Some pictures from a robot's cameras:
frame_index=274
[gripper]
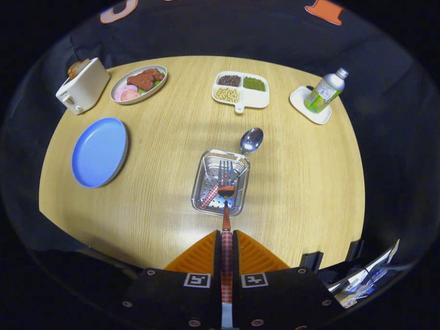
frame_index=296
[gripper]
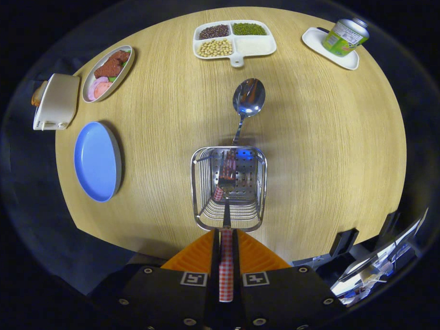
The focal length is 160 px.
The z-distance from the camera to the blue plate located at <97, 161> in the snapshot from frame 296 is 30.2 centimetres.
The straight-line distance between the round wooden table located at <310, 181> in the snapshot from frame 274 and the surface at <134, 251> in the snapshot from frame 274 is 44.0 centimetres.
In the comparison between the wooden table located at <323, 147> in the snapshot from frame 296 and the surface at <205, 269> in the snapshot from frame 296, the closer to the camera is the surface at <205, 269> in the snapshot from frame 296.
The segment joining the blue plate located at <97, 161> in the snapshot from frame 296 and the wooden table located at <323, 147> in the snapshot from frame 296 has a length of 48.6 centimetres.
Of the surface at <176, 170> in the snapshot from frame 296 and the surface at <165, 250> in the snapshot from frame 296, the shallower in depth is the surface at <176, 170> in the snapshot from frame 296.
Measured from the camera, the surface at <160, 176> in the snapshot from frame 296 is 27.9 centimetres away.
